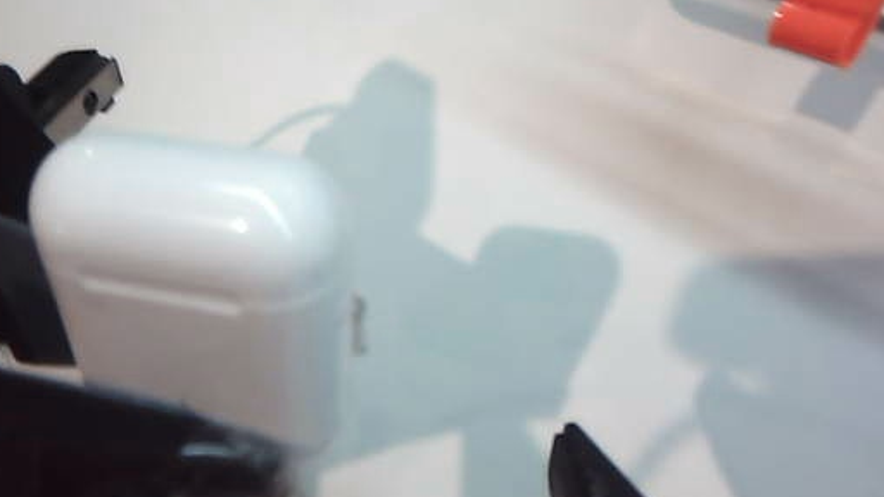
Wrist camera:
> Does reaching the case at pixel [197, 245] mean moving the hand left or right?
Left
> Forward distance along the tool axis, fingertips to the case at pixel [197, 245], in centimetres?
1.2 cm
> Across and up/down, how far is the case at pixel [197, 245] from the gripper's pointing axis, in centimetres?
1.2 cm left, then 2.2 cm up
